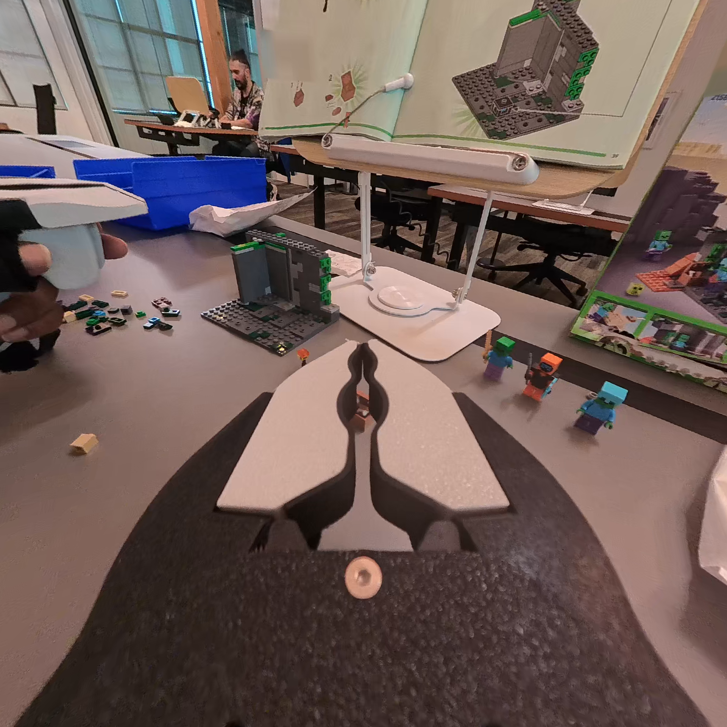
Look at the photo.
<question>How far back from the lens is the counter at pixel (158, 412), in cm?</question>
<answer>About 23.7 cm.</answer>
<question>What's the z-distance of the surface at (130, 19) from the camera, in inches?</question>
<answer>The depth is 190.6 in.</answer>
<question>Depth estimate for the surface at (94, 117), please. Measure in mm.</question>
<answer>Roughly 4993 mm.</answer>
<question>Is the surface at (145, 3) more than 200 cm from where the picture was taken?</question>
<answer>yes</answer>
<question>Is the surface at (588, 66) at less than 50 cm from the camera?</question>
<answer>yes</answer>
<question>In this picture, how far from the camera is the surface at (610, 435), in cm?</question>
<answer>Somewhere near 25.0 cm.</answer>
